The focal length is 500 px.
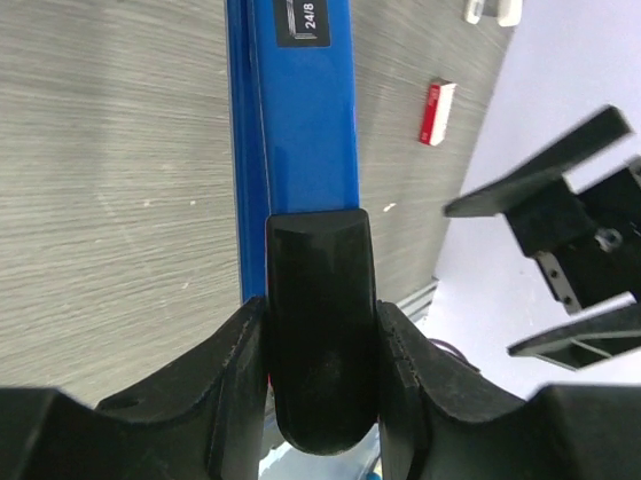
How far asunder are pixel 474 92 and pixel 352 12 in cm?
37.1

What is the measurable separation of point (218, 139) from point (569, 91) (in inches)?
25.13

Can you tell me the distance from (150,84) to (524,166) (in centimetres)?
22.6

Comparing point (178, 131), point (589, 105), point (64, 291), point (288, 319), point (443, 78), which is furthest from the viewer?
point (589, 105)

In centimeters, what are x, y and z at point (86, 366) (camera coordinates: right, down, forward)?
(-13.0, 7.0, 27.5)

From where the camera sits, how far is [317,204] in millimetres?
125

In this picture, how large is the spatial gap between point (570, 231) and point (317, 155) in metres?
0.258

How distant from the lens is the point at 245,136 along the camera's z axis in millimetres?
134

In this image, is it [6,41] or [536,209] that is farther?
[536,209]

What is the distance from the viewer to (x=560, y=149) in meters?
0.310

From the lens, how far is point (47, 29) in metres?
0.196

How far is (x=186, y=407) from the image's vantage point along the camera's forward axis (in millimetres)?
64

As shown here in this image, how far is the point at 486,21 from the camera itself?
62.9cm

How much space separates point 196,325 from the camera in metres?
0.348

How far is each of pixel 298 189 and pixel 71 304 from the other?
0.598 ft

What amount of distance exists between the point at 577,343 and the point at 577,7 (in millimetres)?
626

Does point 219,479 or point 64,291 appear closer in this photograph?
point 219,479

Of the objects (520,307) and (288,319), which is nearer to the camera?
(288,319)

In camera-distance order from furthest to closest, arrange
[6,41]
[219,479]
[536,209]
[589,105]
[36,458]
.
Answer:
[589,105]
[536,209]
[6,41]
[219,479]
[36,458]

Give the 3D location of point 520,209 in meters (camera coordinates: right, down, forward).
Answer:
(0.139, -0.021, 0.341)

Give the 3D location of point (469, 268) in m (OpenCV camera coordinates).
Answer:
(0.260, 0.050, 0.858)

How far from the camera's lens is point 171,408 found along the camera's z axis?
0.065 metres

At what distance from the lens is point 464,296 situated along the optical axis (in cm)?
86.9
